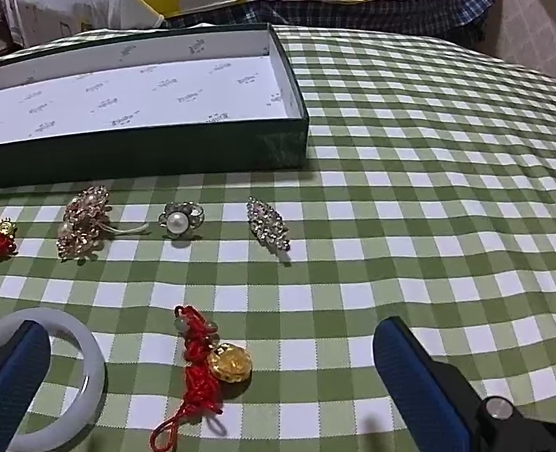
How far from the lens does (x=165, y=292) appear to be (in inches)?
7.00

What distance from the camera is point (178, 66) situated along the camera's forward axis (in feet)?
1.219

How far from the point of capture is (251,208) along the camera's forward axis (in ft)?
0.707

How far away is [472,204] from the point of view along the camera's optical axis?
229mm

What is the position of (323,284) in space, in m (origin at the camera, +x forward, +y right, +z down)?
(0.184, 0.021, 0.027)

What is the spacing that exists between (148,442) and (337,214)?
149mm

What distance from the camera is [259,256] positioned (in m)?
0.196

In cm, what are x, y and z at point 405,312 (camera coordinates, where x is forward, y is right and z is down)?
(17.3, 5.9, 3.9)

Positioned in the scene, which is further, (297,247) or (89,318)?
(297,247)

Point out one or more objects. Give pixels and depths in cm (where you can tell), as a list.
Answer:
- pearl ring (181, 220)
- white jade bangle (65, 387)
- pearl cluster brooch (84, 220): 19.5 cm
- empty green tray (103, 159): 22.6 cm
- crystal brooch (268, 224): 20.4 cm

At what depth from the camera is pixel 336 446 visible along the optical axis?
12.9cm

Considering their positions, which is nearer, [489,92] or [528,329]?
[528,329]

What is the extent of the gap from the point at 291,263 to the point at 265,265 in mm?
12

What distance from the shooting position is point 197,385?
0.445 feet

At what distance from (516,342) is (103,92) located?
37.1 cm

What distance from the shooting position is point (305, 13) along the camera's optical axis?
2.481ft

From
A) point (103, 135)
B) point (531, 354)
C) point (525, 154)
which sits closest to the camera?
point (531, 354)

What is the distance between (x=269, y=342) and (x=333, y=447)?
52 mm
